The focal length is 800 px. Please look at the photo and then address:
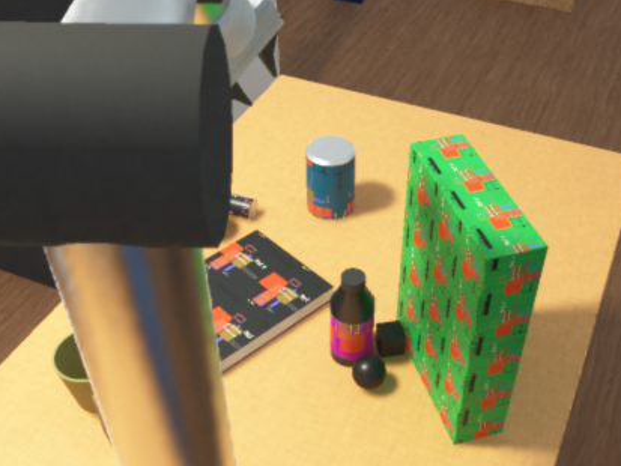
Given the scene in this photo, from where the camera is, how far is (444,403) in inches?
36.23

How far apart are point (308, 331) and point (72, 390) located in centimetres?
30.5

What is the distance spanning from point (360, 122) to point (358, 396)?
0.606 m

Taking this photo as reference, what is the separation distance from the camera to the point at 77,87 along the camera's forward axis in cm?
23.3

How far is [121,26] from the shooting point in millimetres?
249

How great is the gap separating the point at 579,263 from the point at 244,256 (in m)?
0.480

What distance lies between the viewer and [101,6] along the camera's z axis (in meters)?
0.305

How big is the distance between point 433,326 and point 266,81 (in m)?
2.034

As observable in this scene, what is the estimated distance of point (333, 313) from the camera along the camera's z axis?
3.158 ft

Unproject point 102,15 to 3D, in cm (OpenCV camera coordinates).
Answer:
(-7.4, -7.8, 29.4)

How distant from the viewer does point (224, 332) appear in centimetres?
102.4

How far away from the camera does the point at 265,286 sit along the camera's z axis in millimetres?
1088

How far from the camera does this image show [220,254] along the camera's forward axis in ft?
3.733

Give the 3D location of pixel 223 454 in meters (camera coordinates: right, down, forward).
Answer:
(-0.041, 0.105, 0.378)

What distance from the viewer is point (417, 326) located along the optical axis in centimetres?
96.5

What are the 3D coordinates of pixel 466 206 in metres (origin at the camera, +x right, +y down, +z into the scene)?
(0.153, -0.025, 0.782)
